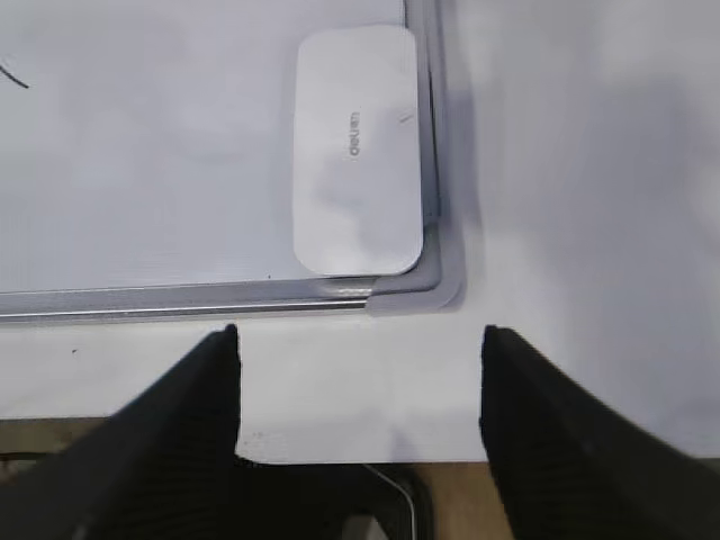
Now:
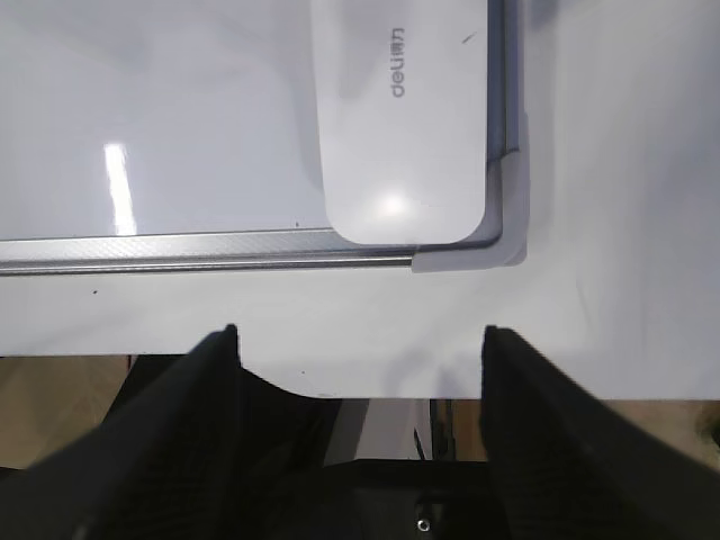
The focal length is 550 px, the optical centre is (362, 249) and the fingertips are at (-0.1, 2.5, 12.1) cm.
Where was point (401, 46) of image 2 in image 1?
[357, 122]
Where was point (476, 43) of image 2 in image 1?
[411, 125]
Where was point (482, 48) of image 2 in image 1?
[415, 130]
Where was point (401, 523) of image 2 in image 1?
out of view
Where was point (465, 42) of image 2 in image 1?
[402, 122]
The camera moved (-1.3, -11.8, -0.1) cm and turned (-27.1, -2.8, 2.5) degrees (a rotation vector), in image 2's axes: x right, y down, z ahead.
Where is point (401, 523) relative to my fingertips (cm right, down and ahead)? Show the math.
In image 1: out of view, so can't triangulate
Depth by eye ≈ 29.4 cm
Right of the camera ≈ 2.0 cm
Down from the camera ≈ 14.5 cm
From the fingertips = (right, down, depth) − fingertips = (2.0, 14.5, 29.4) − (-0.1, 2.5, 12.1) = (2.1, 12.0, 17.3) cm
Would the fingertips close on that exact spot? no
